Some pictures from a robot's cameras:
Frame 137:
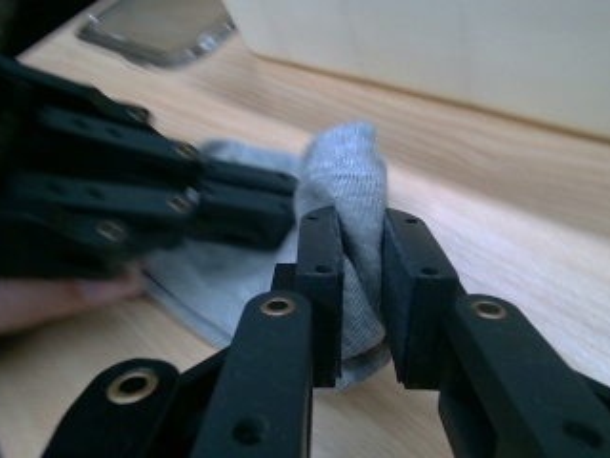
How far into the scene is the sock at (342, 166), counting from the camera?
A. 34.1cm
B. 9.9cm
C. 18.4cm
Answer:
B. 9.9cm
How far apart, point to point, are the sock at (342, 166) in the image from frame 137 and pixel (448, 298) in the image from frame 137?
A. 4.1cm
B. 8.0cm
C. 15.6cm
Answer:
A. 4.1cm
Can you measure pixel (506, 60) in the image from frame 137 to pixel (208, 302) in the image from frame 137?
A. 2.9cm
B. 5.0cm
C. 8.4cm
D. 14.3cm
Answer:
D. 14.3cm
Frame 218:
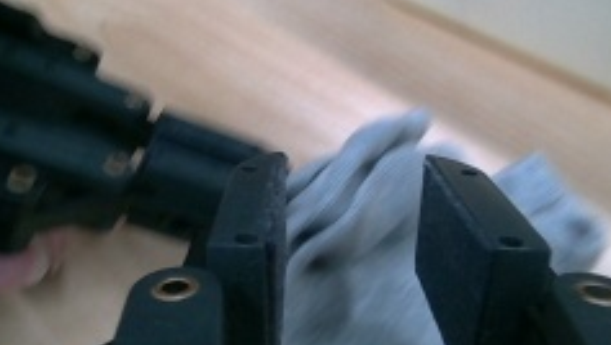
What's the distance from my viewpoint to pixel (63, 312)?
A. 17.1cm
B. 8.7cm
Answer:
A. 17.1cm
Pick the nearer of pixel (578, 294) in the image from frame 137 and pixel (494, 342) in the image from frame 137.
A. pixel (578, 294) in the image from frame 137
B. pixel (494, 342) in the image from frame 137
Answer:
B. pixel (494, 342) in the image from frame 137
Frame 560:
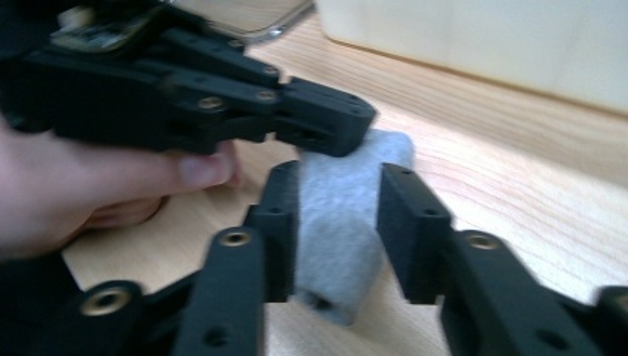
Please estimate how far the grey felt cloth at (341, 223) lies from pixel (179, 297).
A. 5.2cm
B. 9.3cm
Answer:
A. 5.2cm
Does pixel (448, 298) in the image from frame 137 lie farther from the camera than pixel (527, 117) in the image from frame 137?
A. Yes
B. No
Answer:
B. No
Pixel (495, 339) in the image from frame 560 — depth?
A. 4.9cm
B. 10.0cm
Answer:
A. 4.9cm
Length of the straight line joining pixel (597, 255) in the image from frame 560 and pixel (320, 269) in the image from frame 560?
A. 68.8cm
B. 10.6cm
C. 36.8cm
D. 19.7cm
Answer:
B. 10.6cm
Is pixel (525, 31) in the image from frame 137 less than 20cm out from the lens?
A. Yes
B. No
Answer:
A. Yes
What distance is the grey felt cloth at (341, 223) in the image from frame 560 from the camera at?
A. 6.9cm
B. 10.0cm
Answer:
B. 10.0cm
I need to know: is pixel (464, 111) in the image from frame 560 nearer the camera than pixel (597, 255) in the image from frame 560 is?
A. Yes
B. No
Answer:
B. No
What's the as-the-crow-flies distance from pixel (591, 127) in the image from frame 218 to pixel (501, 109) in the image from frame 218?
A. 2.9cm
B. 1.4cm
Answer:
A. 2.9cm
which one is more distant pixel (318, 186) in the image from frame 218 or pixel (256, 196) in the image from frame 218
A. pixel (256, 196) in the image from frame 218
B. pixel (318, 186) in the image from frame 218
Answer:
B. pixel (318, 186) in the image from frame 218
